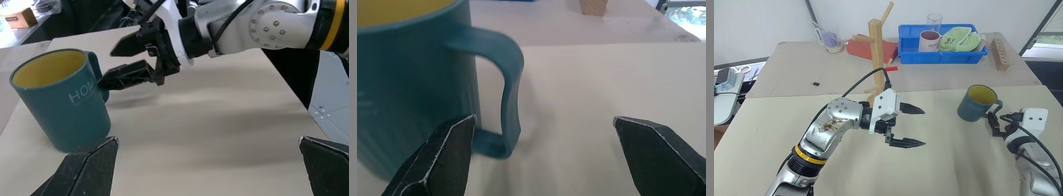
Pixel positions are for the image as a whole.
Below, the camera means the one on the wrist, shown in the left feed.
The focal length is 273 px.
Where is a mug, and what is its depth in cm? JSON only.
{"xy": [63, 107], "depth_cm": 27.7}
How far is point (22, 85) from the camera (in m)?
0.281
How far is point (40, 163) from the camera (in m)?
0.312
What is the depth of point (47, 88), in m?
0.259
